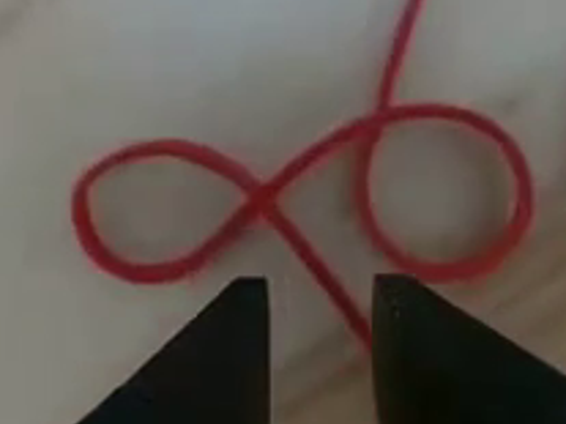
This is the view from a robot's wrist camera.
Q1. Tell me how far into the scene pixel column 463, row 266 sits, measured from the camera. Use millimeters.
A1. approx. 115 millimeters

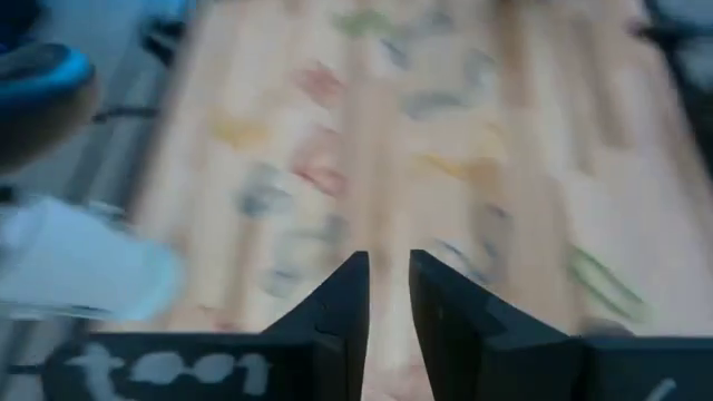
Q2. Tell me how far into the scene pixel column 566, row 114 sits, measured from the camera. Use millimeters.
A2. approx. 426 millimeters

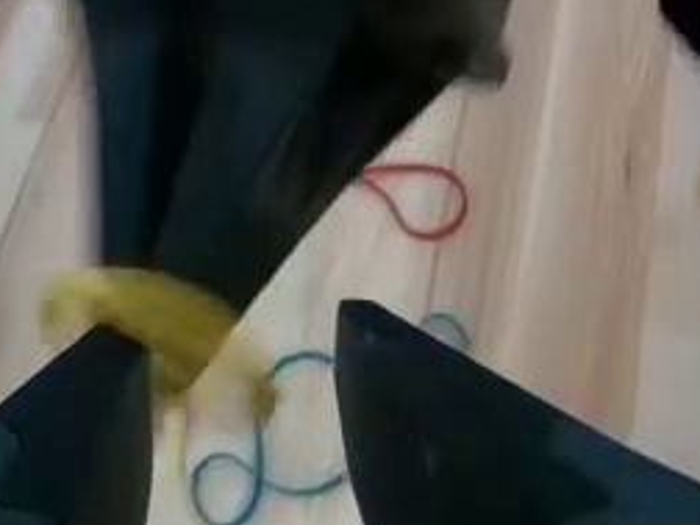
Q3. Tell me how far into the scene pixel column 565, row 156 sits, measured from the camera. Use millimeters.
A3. approx. 379 millimeters

